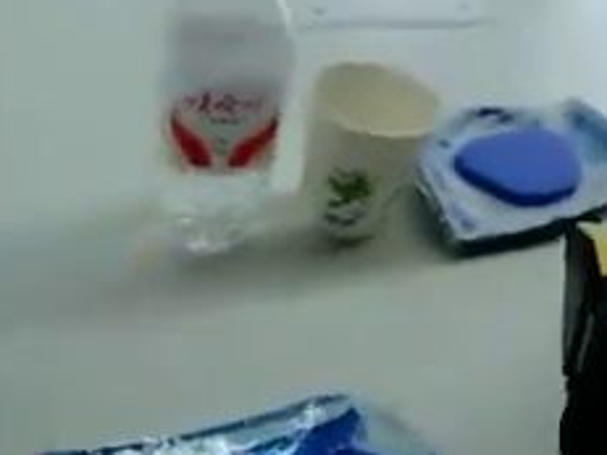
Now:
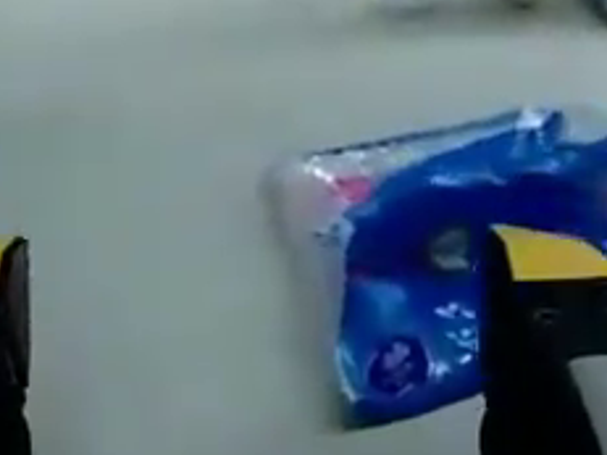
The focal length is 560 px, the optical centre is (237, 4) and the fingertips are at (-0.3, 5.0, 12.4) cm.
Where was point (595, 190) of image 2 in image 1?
out of view
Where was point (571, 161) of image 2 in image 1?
out of view
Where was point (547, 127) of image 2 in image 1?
[339, 426]
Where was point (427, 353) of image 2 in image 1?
out of view
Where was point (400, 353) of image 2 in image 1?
out of view
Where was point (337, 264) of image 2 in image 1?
out of view
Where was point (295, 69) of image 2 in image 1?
[73, 341]
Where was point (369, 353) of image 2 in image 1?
out of view
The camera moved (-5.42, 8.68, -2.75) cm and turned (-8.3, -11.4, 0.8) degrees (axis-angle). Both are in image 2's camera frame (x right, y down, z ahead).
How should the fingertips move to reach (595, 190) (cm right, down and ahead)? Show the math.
In image 1: out of view, so can't triangulate
Depth ≈ 16.8 cm
Right of the camera ≈ 13.3 cm
Down from the camera ≈ 6.9 cm
Offset = (right, down, depth) − fingertips = (13.3, 6.9, 16.8) − (-0.3, 5.0, 12.4) = (13.6, 1.9, 4.4) cm
Would closing now pinch that exact spot? no
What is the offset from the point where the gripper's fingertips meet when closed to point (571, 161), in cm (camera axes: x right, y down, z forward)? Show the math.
In image 1: out of view, so can't triangulate
Depth ≈ 17.2 cm
Right of the camera ≈ 12.2 cm
Down from the camera ≈ 5.7 cm
Offset = (right, down, depth) − fingertips = (12.2, 5.7, 17.2) − (-0.3, 5.0, 12.4) = (12.5, 0.7, 4.8) cm
Would closing now pinch that exact spot? no
